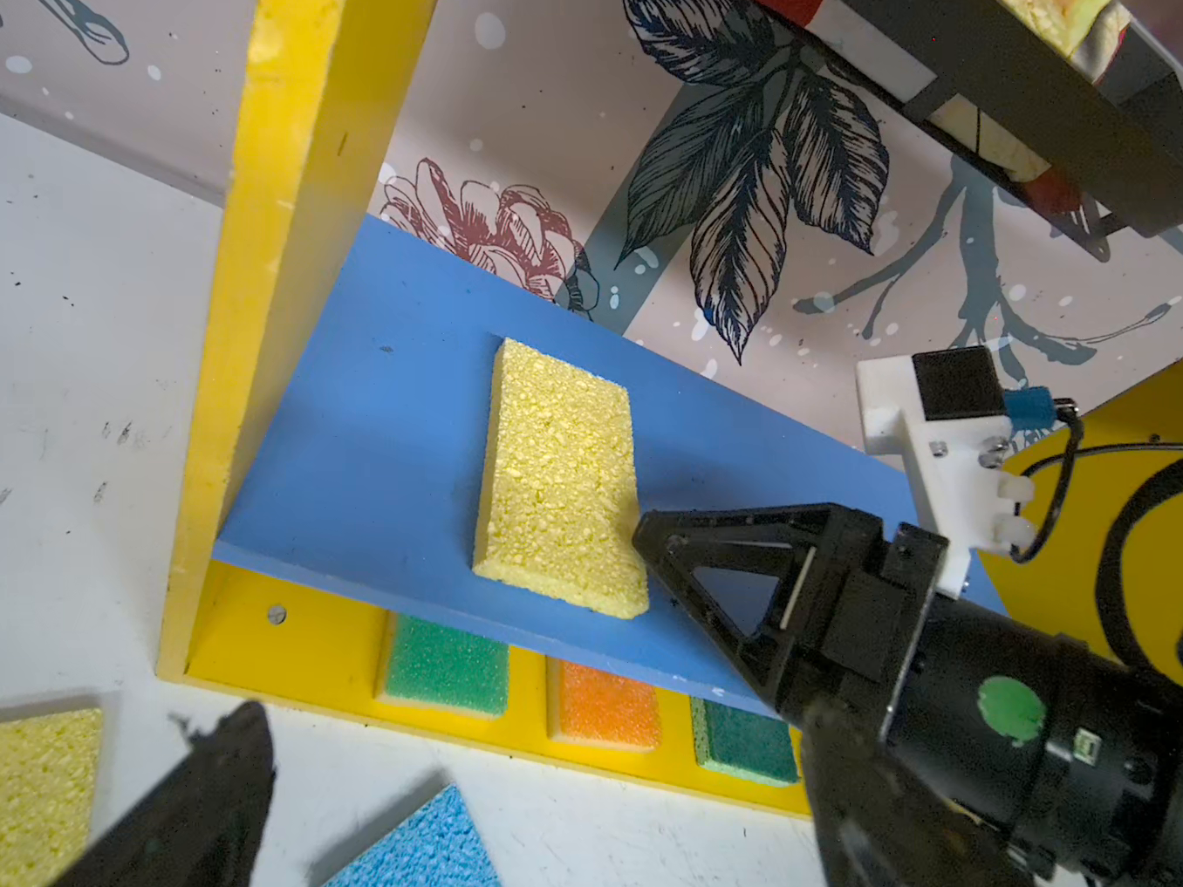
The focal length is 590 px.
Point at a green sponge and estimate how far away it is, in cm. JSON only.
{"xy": [441, 667], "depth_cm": 32.0}
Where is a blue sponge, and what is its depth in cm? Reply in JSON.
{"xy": [424, 874], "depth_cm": 27.8}
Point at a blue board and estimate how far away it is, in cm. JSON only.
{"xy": [354, 511], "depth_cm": 22.6}
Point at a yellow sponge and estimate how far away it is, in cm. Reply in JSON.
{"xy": [557, 496], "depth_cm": 25.9}
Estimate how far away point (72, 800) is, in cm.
23.6
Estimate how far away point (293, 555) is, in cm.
20.6
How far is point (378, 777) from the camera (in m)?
0.304
